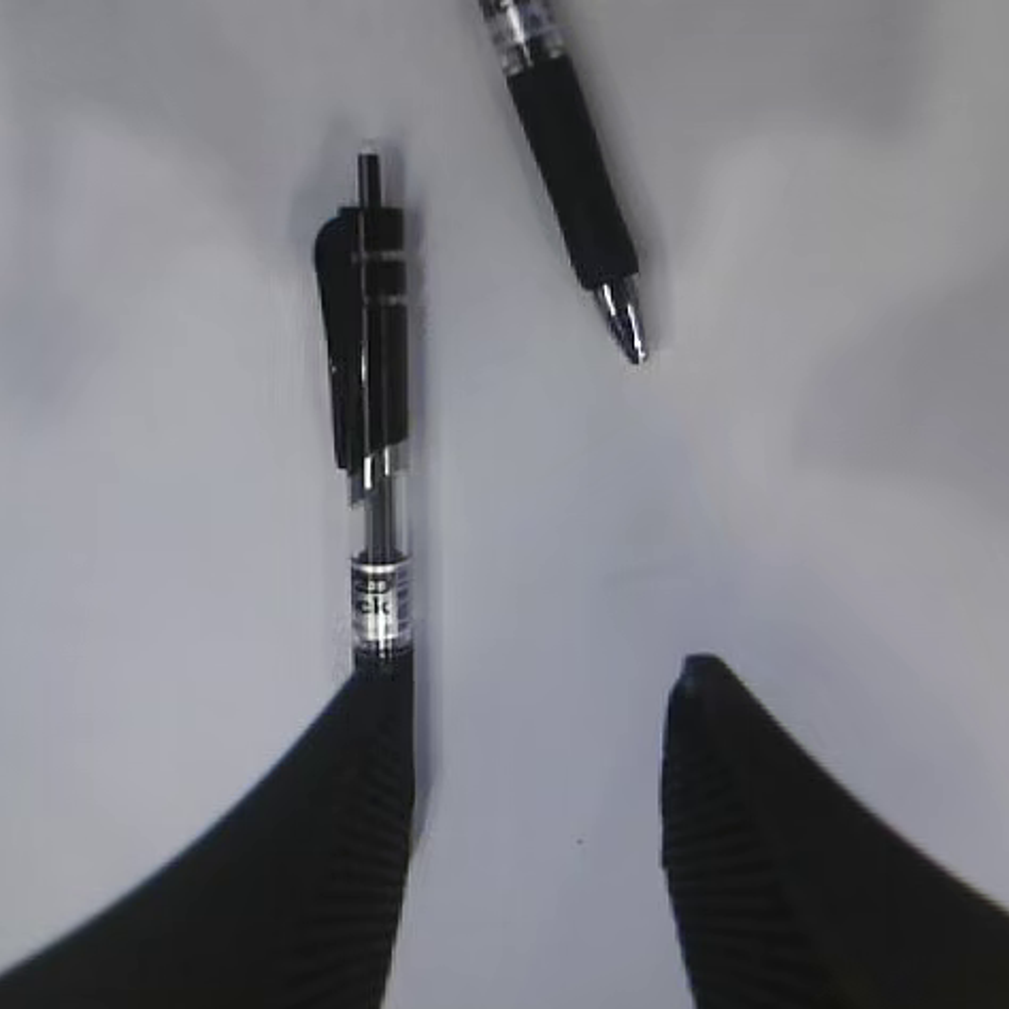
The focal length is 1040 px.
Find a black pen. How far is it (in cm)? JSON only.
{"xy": [543, 84], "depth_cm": 17.7}
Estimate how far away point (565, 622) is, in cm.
21.0
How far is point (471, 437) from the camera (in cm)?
20.1
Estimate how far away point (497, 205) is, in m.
0.19
